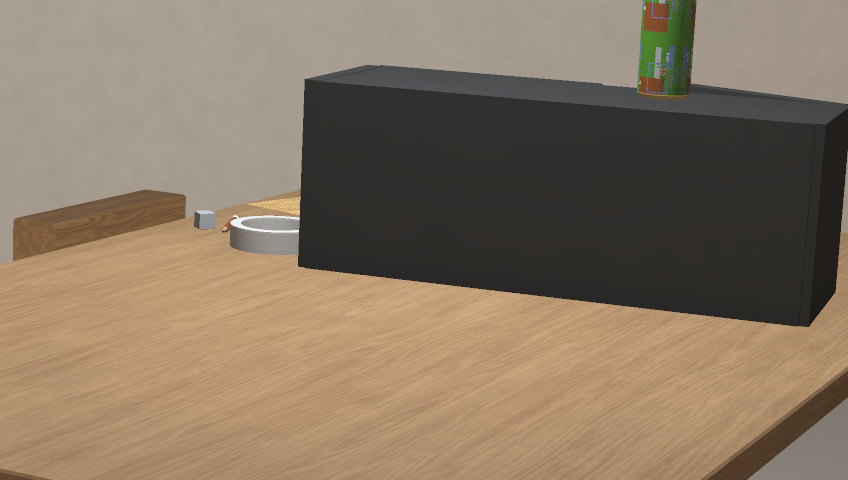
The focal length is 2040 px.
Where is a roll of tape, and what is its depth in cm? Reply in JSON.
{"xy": [265, 235], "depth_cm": 214.2}
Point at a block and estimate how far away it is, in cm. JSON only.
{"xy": [204, 219], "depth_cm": 226.5}
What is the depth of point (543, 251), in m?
2.00
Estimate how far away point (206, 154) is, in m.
5.08
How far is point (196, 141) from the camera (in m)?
5.07
